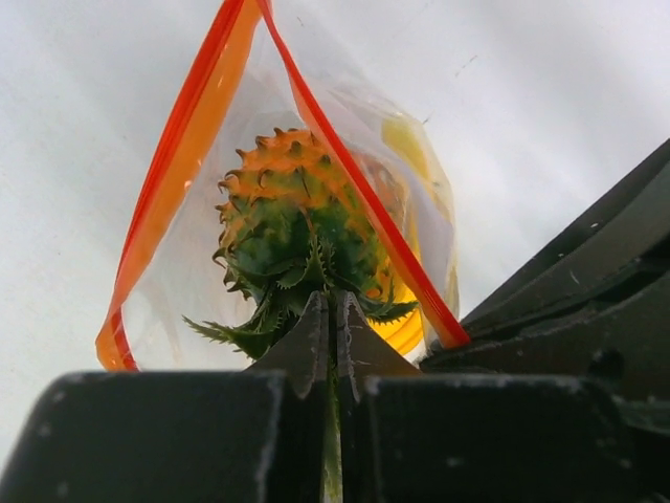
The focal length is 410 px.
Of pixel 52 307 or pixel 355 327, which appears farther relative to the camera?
pixel 52 307

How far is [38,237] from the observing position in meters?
0.335

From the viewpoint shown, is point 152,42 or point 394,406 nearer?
point 394,406

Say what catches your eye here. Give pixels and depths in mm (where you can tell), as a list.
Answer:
- pineapple (305, 199): 171 mm
- orange-red zip strip (174, 167)

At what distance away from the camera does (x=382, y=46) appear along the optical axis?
331mm

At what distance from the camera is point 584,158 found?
368 mm

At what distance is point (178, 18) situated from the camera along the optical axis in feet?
1.020

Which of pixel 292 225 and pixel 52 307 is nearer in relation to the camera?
pixel 292 225

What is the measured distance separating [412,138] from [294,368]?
298mm

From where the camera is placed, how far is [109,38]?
30.9 centimetres

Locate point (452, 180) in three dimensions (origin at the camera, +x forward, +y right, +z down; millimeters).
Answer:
(359, 102, -60)

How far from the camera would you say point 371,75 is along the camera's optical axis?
0.334 metres

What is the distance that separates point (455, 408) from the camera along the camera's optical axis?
0.107ft

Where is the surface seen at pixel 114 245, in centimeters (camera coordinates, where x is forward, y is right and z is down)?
(34.3, -18.6, -0.2)

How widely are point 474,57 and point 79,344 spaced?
421 mm

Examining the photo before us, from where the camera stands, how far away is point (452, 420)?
0.032m

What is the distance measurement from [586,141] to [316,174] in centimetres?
31.0

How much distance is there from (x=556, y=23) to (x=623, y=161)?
0.456 feet
